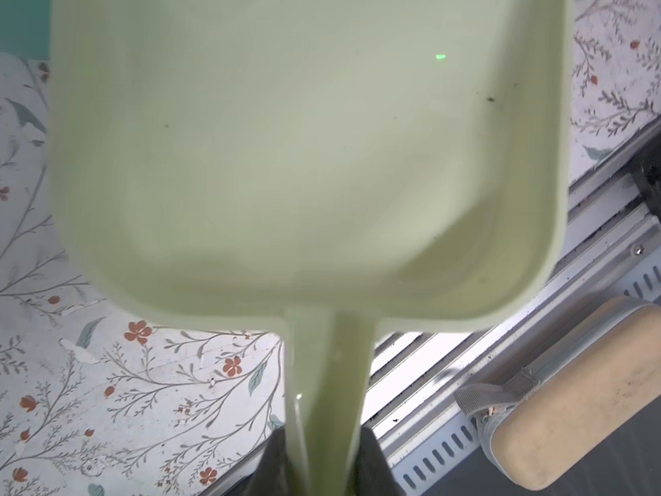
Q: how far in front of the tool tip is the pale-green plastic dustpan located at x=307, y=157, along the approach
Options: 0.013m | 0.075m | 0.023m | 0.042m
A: 0.042m
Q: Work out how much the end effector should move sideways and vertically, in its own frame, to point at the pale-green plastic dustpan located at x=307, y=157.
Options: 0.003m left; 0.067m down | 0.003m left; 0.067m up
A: 0.003m left; 0.067m up
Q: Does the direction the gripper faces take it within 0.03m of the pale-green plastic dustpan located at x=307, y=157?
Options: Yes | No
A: No
